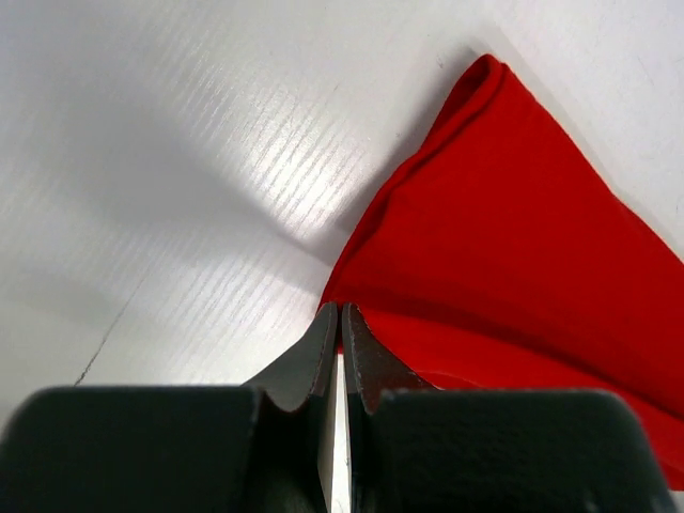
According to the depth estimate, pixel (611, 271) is 25.3 cm from the camera.
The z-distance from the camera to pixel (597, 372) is 28.2 cm.
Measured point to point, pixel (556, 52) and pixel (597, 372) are 20.7 cm apart.
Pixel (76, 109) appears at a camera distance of 14.5 cm.
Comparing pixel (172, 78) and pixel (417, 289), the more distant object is pixel (417, 289).
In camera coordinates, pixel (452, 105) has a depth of 18.2 cm.
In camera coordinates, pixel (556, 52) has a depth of 19.1 cm.
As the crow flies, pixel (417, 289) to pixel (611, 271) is 13.4 cm.
